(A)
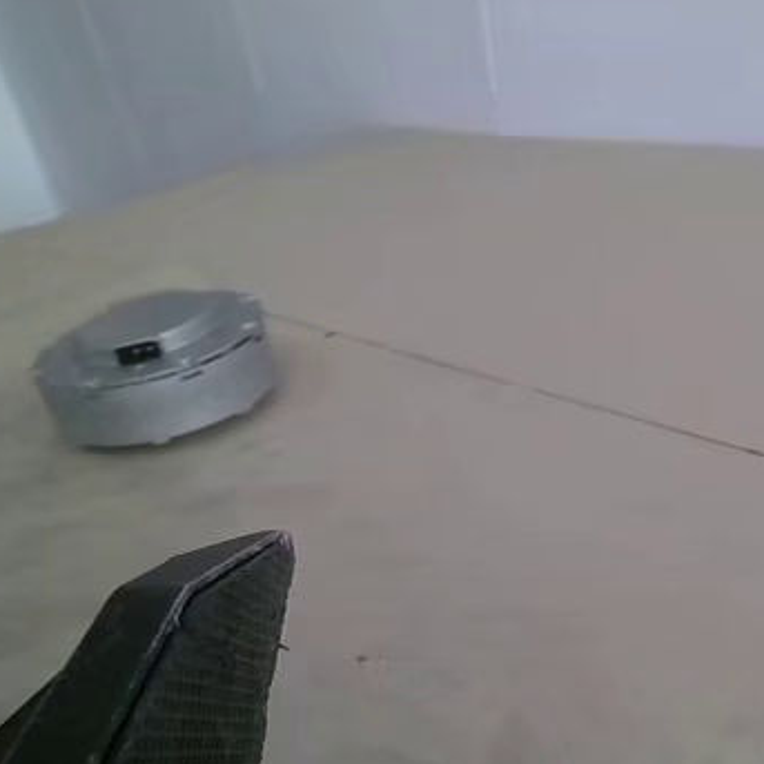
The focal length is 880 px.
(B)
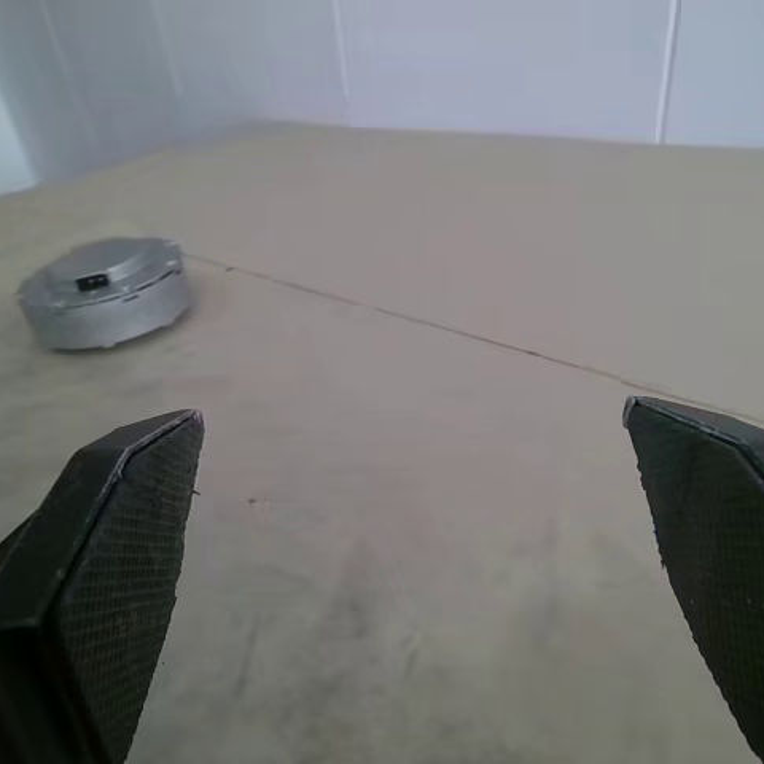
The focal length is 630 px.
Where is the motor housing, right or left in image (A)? Left
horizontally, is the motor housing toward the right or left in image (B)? Left
